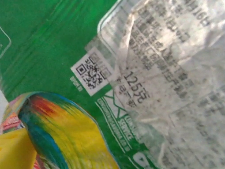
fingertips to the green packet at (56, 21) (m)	0.063
